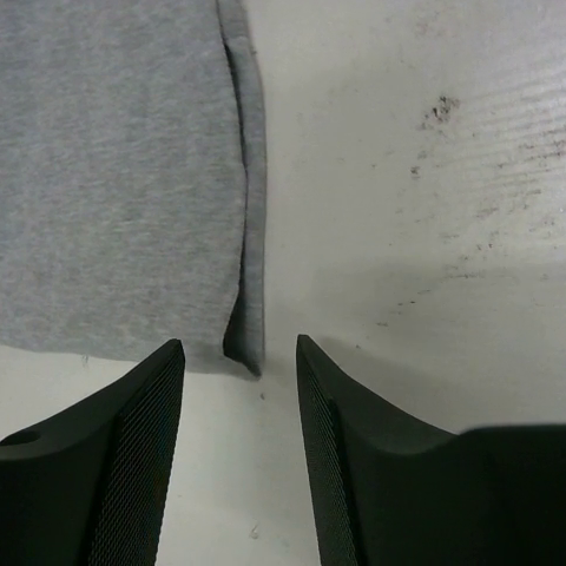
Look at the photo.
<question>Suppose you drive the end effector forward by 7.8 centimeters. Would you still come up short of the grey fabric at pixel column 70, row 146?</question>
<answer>Yep.</answer>
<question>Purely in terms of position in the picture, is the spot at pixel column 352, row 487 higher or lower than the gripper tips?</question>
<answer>Lower.</answer>
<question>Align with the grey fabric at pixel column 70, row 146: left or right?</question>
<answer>Left.</answer>
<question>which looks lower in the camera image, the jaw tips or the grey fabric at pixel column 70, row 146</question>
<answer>The jaw tips.</answer>
